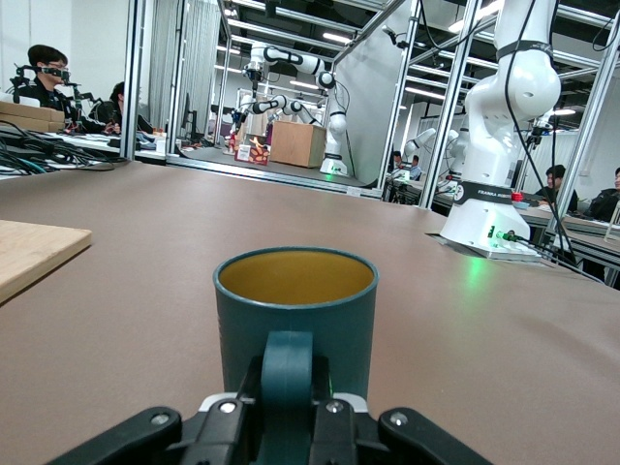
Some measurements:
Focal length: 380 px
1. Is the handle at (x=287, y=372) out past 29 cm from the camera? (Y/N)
N
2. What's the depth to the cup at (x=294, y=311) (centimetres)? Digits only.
14.2
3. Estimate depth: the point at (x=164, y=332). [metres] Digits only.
0.292
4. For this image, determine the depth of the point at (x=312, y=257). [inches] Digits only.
8.1
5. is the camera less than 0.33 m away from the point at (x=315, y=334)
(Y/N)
Y
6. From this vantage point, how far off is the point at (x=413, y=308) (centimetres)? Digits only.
42.9
